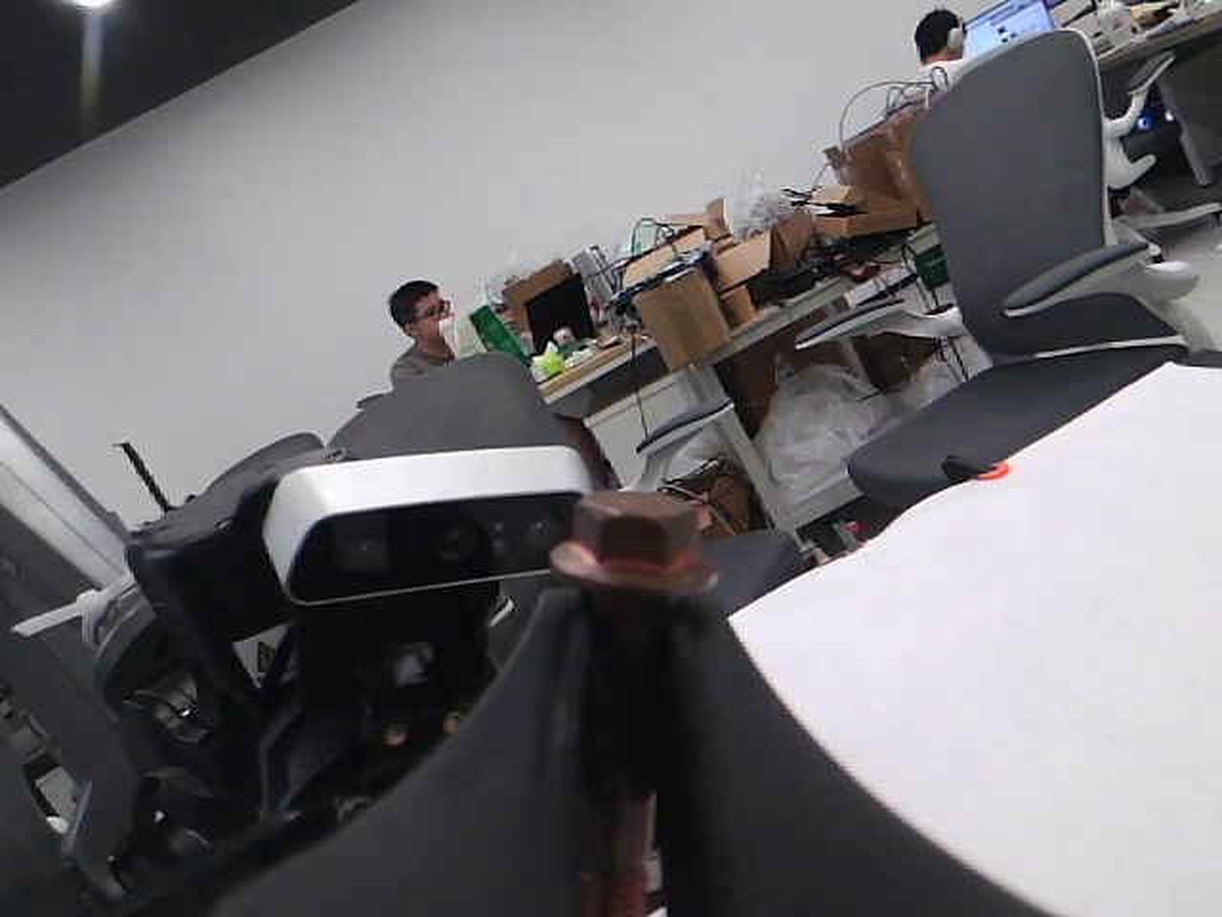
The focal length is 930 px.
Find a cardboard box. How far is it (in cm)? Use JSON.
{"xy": [680, 310], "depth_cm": 243.1}
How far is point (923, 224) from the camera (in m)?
2.311
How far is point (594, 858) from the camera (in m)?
0.103
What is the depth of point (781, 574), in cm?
159.0
